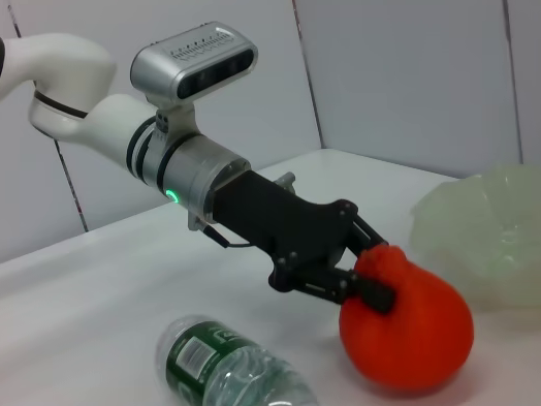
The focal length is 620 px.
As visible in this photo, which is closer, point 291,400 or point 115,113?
point 291,400

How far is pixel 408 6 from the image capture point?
0.748 meters

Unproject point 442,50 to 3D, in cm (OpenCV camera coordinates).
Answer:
(19.8, -17.7, 72.6)

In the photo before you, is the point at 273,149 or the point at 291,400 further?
the point at 273,149

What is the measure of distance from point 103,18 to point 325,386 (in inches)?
24.69

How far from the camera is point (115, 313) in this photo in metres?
0.638

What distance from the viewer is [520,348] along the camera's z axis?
44.3 centimetres

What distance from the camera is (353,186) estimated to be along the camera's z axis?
0.837m

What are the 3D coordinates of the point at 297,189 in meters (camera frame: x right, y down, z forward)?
(0.039, -0.019, 0.880)

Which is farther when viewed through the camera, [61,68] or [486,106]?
[486,106]

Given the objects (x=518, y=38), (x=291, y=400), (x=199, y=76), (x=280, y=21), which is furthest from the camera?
(x=280, y=21)

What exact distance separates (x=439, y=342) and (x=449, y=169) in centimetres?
43.5

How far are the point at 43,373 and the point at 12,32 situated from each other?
1.580 ft

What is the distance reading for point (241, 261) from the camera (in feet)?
2.262

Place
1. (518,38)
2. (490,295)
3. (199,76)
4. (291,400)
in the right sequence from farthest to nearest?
(518,38) → (490,295) → (199,76) → (291,400)

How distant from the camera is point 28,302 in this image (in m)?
0.714

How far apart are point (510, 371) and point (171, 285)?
1.189 ft

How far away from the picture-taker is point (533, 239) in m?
0.585

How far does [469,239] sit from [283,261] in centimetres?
22.7

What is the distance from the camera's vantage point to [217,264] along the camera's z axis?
2.279 ft

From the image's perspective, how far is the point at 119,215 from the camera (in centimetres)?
94.1

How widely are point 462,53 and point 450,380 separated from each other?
40.5cm

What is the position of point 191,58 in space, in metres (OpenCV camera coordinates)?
(-0.055, -0.101, 0.433)
